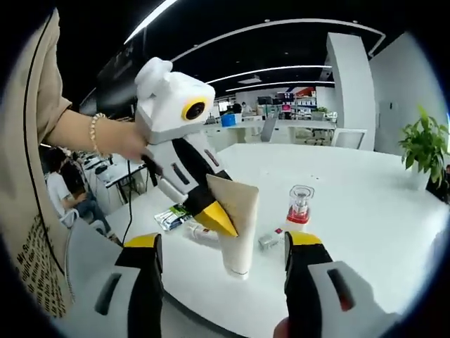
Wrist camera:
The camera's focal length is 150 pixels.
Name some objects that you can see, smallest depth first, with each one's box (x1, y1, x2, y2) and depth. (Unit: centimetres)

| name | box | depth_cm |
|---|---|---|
| clear red plastic bottle | [286, 185, 314, 230] | 20.1 |
| white tube | [185, 220, 220, 249] | 34.5 |
| blue box | [221, 114, 236, 127] | 284.2 |

